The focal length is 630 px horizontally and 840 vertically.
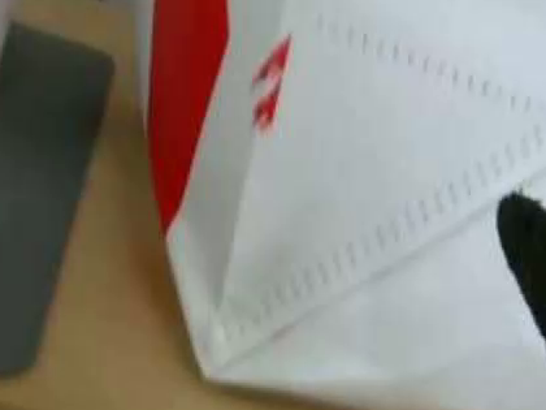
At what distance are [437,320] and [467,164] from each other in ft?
0.143

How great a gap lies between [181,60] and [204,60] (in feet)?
0.047

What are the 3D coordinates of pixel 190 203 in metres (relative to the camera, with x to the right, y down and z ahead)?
(-0.029, 0.000, 0.216)

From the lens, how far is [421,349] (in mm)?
233

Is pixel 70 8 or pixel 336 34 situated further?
pixel 70 8

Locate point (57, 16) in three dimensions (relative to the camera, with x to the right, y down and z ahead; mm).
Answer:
(-230, -151, 646)

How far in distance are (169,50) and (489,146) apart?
0.114 metres

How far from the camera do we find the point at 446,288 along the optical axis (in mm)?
229

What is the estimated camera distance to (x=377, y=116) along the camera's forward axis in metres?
0.206

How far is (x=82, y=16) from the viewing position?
0.684 m

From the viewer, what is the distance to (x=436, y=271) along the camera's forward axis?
0.743 ft

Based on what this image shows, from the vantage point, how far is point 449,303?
23.1 cm

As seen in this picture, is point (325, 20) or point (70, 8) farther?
point (70, 8)

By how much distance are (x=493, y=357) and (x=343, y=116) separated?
91 mm

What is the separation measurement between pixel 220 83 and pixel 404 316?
89 millimetres

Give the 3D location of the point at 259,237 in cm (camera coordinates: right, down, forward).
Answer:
(-0.5, 0.8, 20.8)

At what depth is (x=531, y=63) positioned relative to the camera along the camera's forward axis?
8.37 inches

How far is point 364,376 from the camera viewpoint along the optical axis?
0.231 m

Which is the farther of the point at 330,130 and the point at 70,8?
the point at 70,8

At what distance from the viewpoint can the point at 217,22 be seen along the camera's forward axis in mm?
207

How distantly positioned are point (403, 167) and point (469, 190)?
0.082ft
